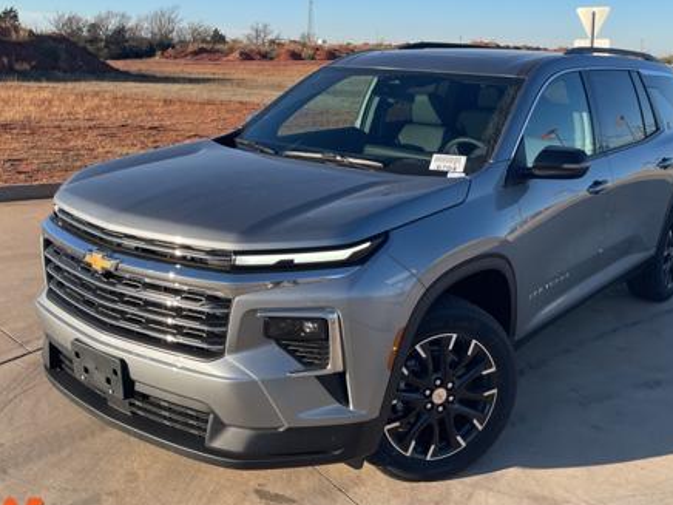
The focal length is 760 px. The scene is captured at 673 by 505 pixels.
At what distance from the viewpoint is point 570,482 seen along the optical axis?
340 centimetres

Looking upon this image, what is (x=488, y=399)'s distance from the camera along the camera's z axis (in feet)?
11.2

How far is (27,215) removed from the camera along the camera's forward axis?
7723mm

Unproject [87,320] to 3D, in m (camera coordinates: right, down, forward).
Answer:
(-1.00, 0.27, 3.16)

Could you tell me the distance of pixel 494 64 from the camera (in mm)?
4109

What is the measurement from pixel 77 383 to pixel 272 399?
1010mm

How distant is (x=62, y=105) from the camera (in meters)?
20.2

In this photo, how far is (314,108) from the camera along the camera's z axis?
14.7 feet

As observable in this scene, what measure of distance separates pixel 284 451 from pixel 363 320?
56 cm

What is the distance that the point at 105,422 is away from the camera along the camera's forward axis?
3107 mm

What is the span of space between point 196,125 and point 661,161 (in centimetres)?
1240

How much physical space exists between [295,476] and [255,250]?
1.25m

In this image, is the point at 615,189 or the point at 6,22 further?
the point at 6,22

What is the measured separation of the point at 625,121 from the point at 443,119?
1605 mm

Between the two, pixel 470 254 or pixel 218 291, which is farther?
pixel 470 254

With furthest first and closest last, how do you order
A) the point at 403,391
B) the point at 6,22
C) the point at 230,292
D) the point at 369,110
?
the point at 6,22
the point at 369,110
the point at 403,391
the point at 230,292

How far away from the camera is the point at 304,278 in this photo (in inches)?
107

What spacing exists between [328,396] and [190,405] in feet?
1.63

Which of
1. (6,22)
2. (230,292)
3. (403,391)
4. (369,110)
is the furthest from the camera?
(6,22)

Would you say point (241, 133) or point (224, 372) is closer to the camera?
point (224, 372)

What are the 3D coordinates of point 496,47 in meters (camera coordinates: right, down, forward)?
(1.07, -1.38, 5.04)

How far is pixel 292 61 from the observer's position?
7183 centimetres

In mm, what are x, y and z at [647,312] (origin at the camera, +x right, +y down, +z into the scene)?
(2315, 449, 5538)
